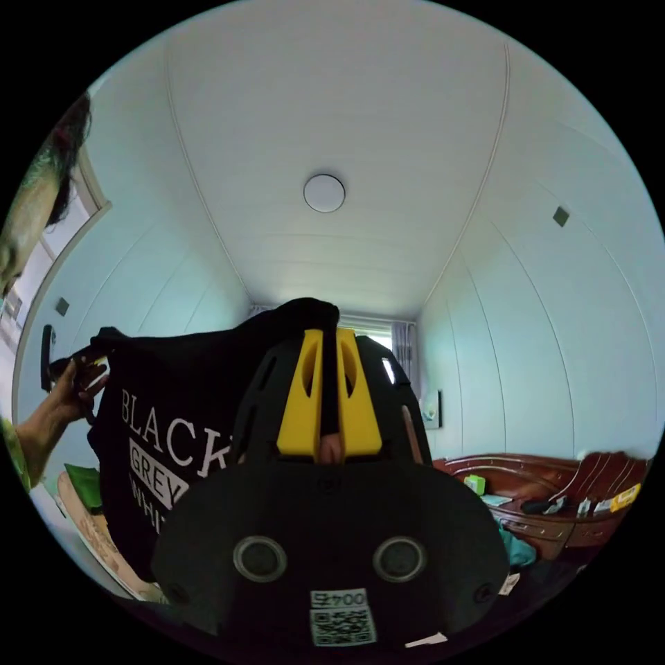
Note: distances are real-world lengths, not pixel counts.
Between point (323, 250) and point (316, 273), the distance is 0.6 meters.
The distance from the camera to point (316, 273) is 3.8 meters.
From where the picture was taken, point (259, 225) is about 2.9 meters away.
Relative to the camera, point (323, 250) sits at a depth of 3.2 meters.
The camera sees point (359, 265) at a depth of 3.4 meters.
